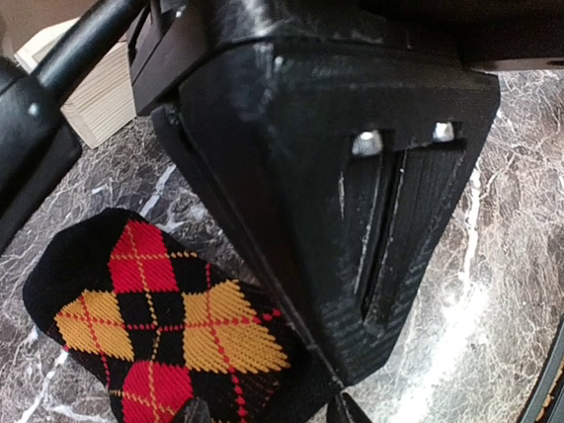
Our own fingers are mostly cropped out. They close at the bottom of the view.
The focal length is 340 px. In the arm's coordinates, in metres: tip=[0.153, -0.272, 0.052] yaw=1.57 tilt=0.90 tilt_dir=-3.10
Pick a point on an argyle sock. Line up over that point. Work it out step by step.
Argyle sock: pixel (171, 332)
Spot straight below the gripper: (267, 407)
Gap right in the picture ≈ -0.038 m
Gap up in the picture ≈ 0.027 m
Picture right, in the arm's axes = (cos(yaw), sin(yaw)) = (cos(1.57), sin(1.57)) = (0.001, 1.000)
Picture up, in the arm's axes = (-sin(yaw), cos(yaw)) = (-1.000, 0.001)
Move = gap right × picture right + gap up × picture up = -0.038 × (0.001, 1.000) + 0.027 × (-1.000, 0.001) = (-0.027, -0.038) m
Target = tip + move = (0.153, -0.272) + (-0.027, -0.038) = (0.126, -0.310) m
Length of the move = √((-0.027)² + (-0.038)²) = 0.047 m
Already lined up (within 0.02 m)? 0.047 ≥ 0.02, so no
